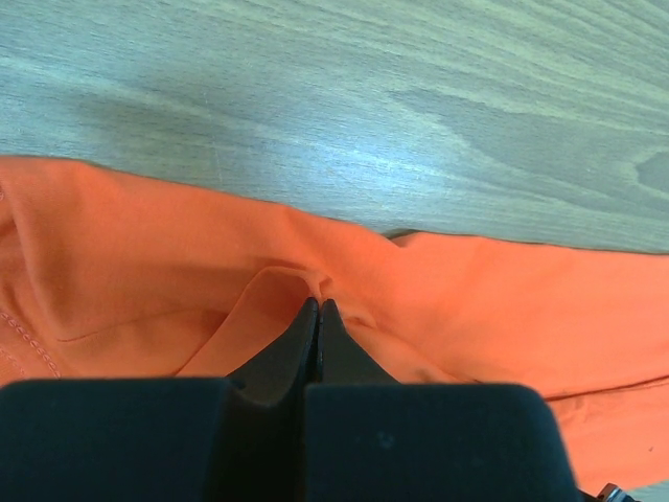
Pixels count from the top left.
* **depth of pixel <448, 359>:** 9.2 inches
* **point-to-point distance pixel <266, 371>–pixel <359, 31>:** 5.7 inches
* **pixel <309, 108> range from camera:** 6.6 inches
* **est. distance pixel <102, 224> to pixel <42, 221>:** 0.7 inches
* **how much farther pixel <359, 31> is than pixel <102, 224>:** 1.1 inches
* **direct distance pixel <309, 108>–pixel <610, 383>:** 11.9 inches
